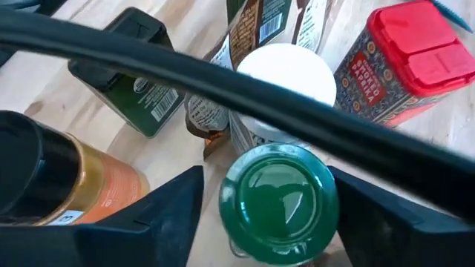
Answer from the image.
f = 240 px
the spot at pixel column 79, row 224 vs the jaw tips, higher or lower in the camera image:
lower
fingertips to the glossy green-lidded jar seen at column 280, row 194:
2.3 centimetres
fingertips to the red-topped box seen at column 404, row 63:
11.0 centimetres
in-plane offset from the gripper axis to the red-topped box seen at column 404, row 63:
right by 8.6 centimetres; up by 4.6 centimetres
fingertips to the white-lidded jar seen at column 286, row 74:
4.6 centimetres
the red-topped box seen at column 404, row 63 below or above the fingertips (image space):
above
